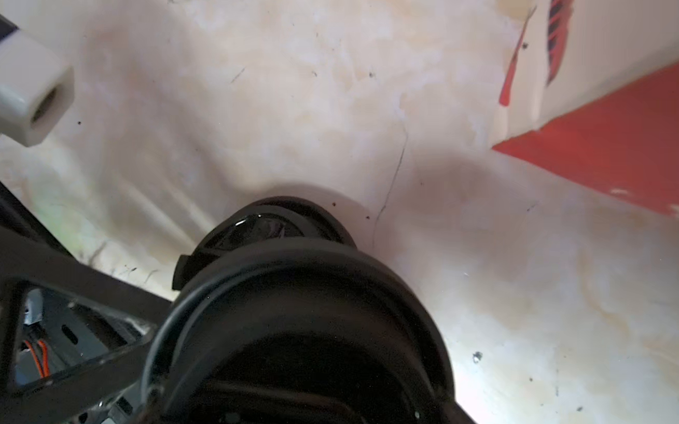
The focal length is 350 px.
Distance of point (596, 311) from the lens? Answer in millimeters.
approximately 157 millimeters
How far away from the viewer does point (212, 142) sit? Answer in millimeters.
approximately 185 millimeters
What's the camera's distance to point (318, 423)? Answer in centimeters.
approximately 8.0 centimeters
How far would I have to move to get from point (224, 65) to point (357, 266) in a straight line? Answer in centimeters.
approximately 14.2 centimeters
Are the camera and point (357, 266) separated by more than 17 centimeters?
no
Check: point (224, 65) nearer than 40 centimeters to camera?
yes
